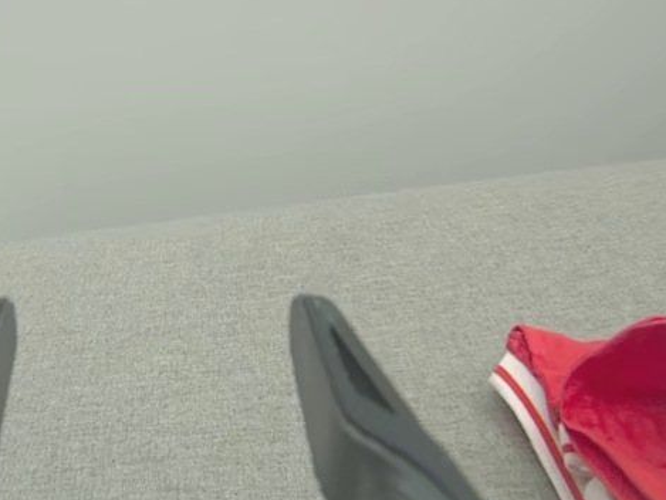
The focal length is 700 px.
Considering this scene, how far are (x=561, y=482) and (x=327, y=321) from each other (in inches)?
7.54

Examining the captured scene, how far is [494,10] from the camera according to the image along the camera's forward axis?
0.696 metres

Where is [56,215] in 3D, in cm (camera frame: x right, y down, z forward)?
(-30.4, -4.2, 73.7)

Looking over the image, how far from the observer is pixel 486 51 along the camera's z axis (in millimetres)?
715

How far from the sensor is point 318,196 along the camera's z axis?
764mm

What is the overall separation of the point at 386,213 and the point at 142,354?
20.0cm

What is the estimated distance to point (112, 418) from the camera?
300 mm

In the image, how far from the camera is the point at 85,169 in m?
0.715

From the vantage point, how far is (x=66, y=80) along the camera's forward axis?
0.666 m

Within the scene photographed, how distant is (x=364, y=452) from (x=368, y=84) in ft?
2.156

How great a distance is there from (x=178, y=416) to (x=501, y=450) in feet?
0.419

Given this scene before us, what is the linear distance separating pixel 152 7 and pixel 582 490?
1.822 feet

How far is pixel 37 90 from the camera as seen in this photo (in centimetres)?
66.6

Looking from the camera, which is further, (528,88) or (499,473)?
(528,88)

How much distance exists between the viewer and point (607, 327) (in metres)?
0.348

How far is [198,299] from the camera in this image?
38.2 centimetres

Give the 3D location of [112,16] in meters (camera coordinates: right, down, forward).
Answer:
(-0.205, -0.227, 0.643)

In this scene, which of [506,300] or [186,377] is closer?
[186,377]

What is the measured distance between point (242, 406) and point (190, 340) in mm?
59

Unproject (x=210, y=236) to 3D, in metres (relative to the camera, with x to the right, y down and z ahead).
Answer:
(-0.079, -0.010, 0.460)

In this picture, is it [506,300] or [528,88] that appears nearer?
[506,300]

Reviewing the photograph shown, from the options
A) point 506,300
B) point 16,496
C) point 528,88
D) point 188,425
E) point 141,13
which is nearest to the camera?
point 16,496

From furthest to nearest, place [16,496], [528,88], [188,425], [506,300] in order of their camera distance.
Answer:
[528,88] > [506,300] > [188,425] > [16,496]
